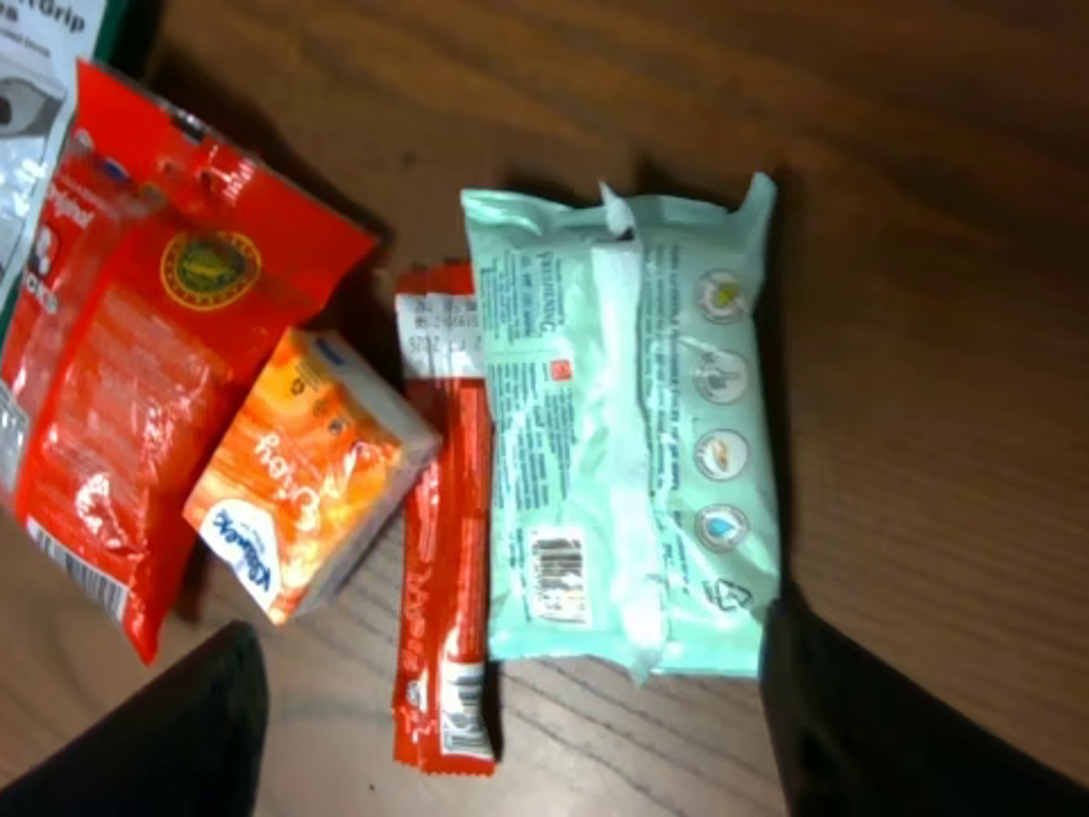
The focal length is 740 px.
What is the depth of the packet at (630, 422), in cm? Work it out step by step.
Physical size: about 12.5 cm
Edges: (618, 199), (644, 673)
Apparent size = sqrt((644 - 618)^2 + (673 - 199)^2) = 475 px
Depth = focal length * physical size / apparent size = 740 * 12.5 / 475 = 19.5 cm
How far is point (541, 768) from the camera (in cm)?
22.1
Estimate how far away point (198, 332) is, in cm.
21.0
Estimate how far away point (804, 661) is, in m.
0.081
